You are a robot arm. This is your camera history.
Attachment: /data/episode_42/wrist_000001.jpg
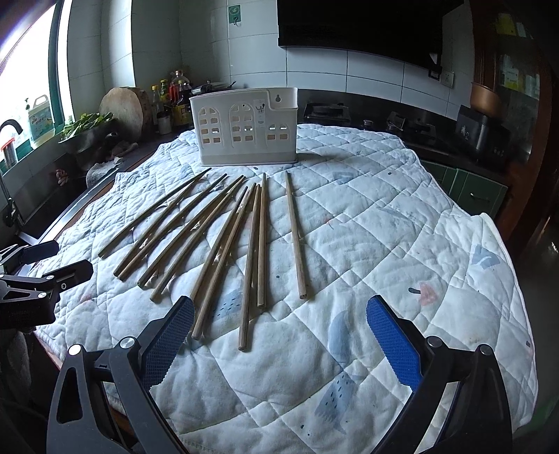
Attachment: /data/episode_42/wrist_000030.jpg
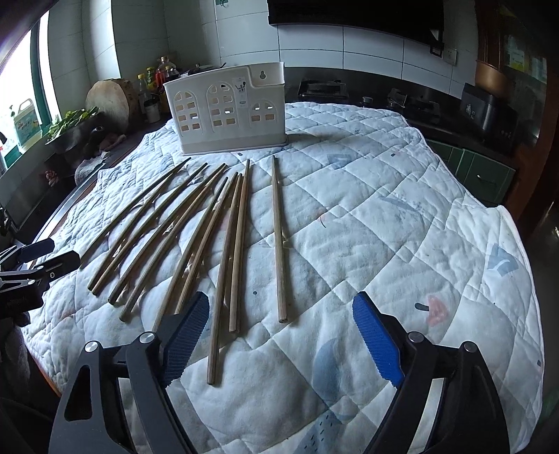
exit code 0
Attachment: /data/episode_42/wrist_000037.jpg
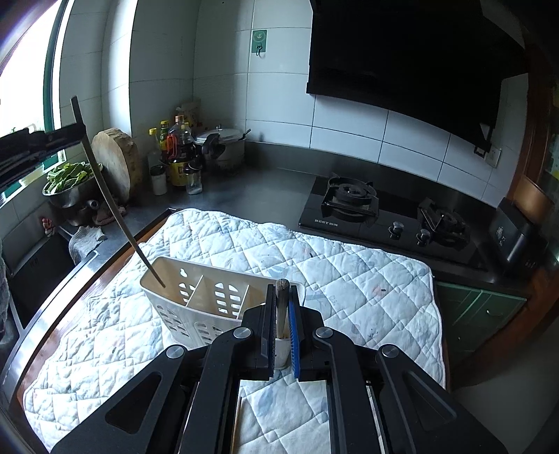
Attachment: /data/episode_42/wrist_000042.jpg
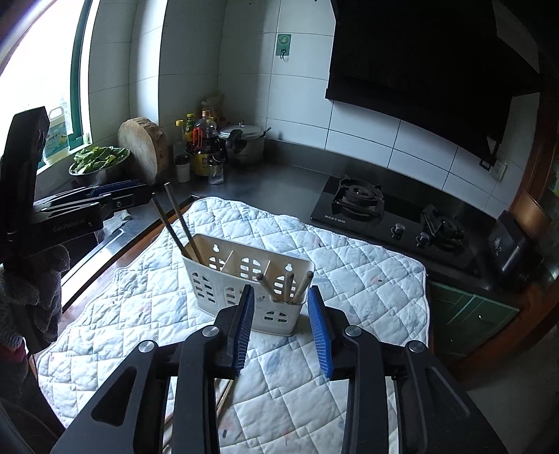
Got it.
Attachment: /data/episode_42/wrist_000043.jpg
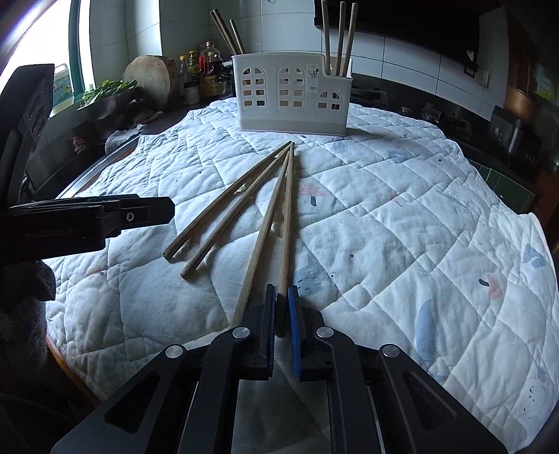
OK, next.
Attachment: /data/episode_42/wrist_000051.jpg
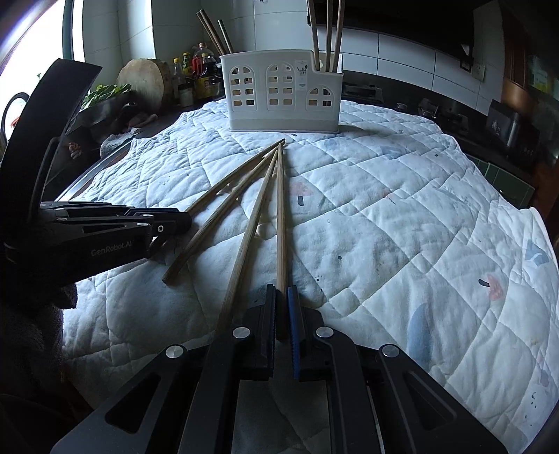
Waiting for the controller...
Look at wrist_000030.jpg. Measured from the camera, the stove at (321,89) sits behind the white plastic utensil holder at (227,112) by 42 centimetres.
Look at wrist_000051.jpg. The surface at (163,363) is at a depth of 5 centimetres.
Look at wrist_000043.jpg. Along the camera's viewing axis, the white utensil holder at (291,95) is 28 centimetres out.
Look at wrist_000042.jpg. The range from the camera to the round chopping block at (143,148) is 63 centimetres.
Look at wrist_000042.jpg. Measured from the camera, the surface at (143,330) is 32 centimetres away.
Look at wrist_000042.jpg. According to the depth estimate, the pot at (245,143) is 87 centimetres from the camera.
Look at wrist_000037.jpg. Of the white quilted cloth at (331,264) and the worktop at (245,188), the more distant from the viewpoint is the worktop.
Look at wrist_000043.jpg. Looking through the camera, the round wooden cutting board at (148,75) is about 55 centimetres away.
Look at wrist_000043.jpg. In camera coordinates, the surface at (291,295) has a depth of 11 centimetres.
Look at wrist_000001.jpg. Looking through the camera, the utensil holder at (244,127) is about 33 centimetres away.
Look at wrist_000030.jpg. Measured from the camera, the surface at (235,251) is 18 centimetres away.
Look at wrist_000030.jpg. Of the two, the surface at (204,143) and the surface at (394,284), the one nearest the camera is the surface at (394,284).
